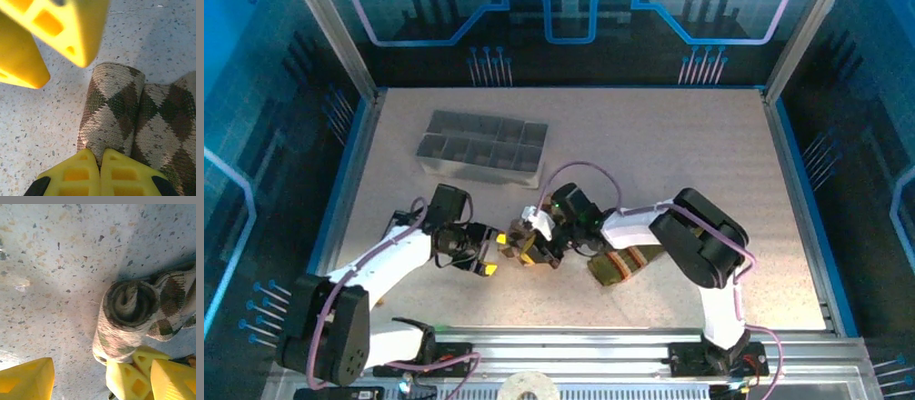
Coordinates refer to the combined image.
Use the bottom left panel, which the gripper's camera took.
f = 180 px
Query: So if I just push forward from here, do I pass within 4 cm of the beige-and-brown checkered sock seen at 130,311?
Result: yes
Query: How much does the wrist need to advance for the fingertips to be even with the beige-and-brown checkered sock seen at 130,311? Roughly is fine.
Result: Roughly 2 cm.
